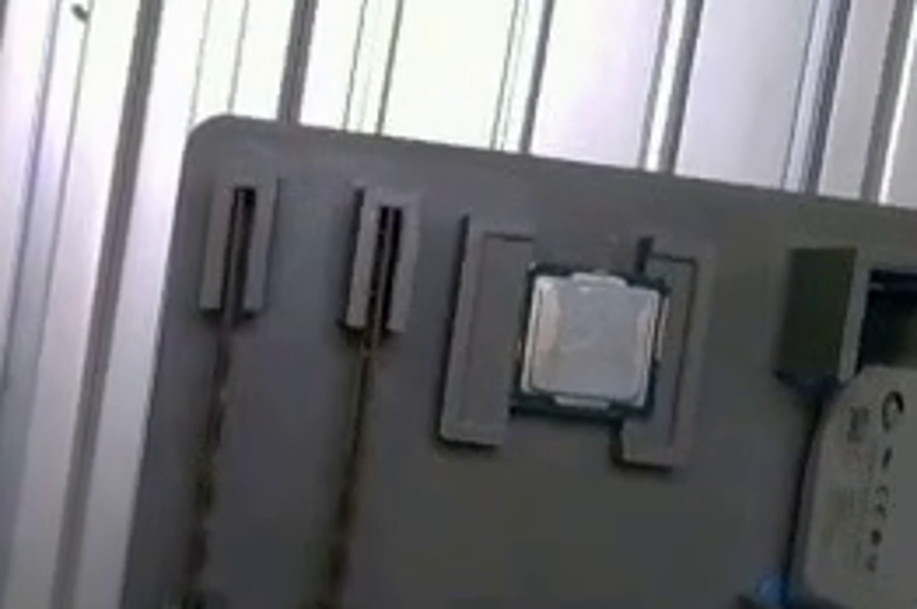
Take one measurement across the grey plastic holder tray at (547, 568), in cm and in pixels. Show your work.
Actual size ≈ 16.9 cm
Opposite edges: (146, 479), (780, 568)
Size in pixels = √((780 - 146)² + (568 - 479)²) = 640 px
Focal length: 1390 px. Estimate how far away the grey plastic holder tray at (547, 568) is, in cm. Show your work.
Distance from the camera = focal length × actual size / size in pixels = 1390 × 16.9 / 640 = 36.7 cm
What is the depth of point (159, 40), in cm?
35.9
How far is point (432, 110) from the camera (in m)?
0.360
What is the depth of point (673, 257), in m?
0.349
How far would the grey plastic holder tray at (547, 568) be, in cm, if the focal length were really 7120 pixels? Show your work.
Distance from the camera = focal length × actual size / size in pixels = 7120 × 16.9 / 640 = 188.0 cm
